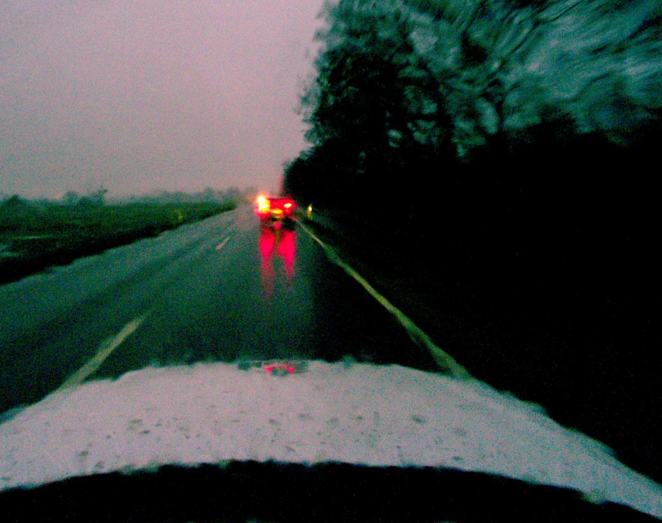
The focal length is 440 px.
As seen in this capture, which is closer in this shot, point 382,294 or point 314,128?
point 382,294

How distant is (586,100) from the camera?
1321 cm

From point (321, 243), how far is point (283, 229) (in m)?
7.07

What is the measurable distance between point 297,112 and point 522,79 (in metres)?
12.4

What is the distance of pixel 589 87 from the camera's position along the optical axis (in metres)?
10.7

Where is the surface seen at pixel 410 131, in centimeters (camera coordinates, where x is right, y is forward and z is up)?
(440, 2515, 739)

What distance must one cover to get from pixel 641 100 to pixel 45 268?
1467 centimetres

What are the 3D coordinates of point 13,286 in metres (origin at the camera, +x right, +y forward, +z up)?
(-6.28, 7.95, -0.54)

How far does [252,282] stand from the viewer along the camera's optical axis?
7.67m

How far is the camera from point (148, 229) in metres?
23.2

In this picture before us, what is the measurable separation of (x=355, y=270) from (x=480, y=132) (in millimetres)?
13953

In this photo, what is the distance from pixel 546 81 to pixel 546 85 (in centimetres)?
21

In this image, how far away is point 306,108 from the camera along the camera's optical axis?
71.0ft

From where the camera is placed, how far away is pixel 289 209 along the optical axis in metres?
21.0

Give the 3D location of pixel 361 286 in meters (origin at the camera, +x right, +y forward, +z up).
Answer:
(0.47, 7.90, -0.40)

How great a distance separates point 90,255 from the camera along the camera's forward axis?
13154 mm

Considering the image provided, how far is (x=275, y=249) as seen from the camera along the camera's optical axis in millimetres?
21178

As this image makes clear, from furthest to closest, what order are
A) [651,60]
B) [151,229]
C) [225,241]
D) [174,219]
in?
[174,219]
[151,229]
[225,241]
[651,60]

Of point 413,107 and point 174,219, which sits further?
point 174,219

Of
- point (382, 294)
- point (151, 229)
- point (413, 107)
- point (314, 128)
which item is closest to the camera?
point (382, 294)

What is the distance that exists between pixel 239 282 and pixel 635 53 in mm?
7406

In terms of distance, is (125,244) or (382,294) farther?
(125,244)

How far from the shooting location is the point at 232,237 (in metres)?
16.5
